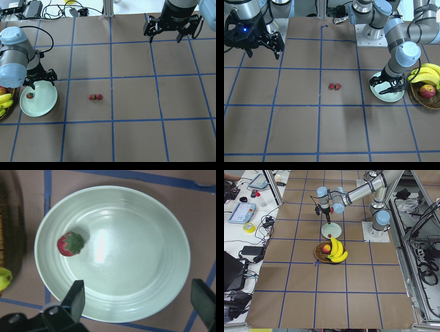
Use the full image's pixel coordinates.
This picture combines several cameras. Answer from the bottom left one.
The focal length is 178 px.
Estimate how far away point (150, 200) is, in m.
0.193
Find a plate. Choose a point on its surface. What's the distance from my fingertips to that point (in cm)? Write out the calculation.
Where the fingertips would meet: pixel (137, 283), depth ~ 15.9 cm
Plate: pixel (125, 264), depth ~ 24.9 cm
Forward = object depth - fingertip depth = 24.9 - 15.9 = 9.0 cm
Right of the fingertips ~ -1.0 cm
Down from the fingertips ~ -0.5 cm
Total distance = sqrt(forward**2 + right**2 + down**2) = sqrt(9.0**2 + (-1.0)**2 + (-0.5)**2) = 9.1 cm
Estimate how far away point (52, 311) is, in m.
0.097
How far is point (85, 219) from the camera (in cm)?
22.5
